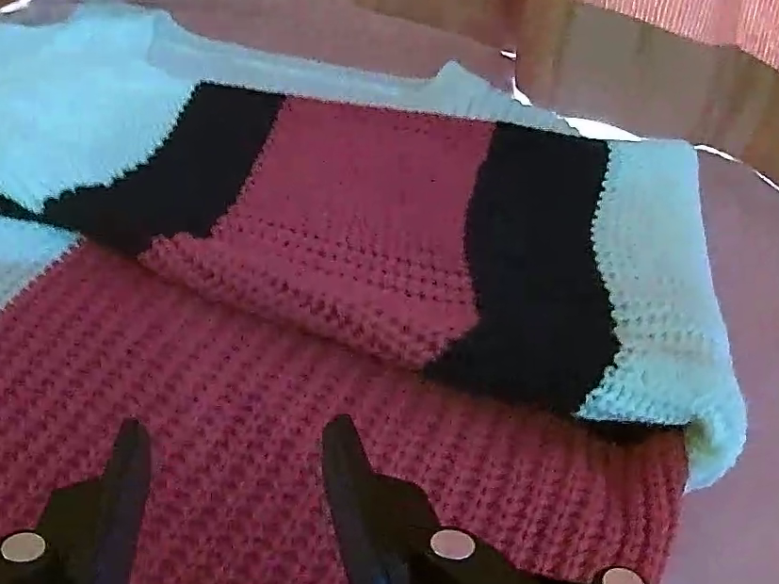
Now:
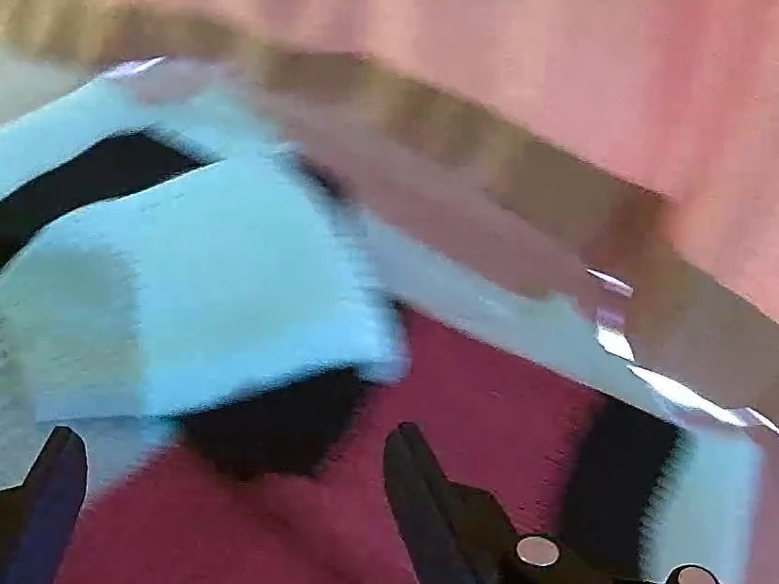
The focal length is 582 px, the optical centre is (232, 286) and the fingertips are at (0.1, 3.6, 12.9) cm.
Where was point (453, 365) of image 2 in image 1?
[336, 129]
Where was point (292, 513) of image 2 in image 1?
[189, 268]
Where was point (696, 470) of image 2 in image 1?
[636, 173]
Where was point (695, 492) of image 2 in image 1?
[641, 193]
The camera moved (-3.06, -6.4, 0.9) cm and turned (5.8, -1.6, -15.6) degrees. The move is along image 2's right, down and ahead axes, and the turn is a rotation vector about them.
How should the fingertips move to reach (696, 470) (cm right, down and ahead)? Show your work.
Same point in image 1: (636, 173)
Lens distortion: too large to triangulate
Depth by eye ≈ 20.6 cm
Right of the camera ≈ 22.6 cm
Down from the camera ≈ 9.0 cm
Offset = (right, down, depth) - fingertips = (22.6, 9.0, 20.6) - (0.1, 3.6, 12.9) = (22.5, 5.4, 7.7) cm
Between the fingers? no
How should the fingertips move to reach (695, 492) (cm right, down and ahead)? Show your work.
Same point in image 1: (641, 193)
Lens distortion: too large to triangulate
Depth by eye ≈ 19.7 cm
Right of the camera ≈ 21.9 cm
Down from the camera ≈ 9.7 cm
Offset = (right, down, depth) - fingertips = (21.9, 9.7, 19.7) - (0.1, 3.6, 12.9) = (21.8, 6.1, 6.8) cm
Between the fingers? no
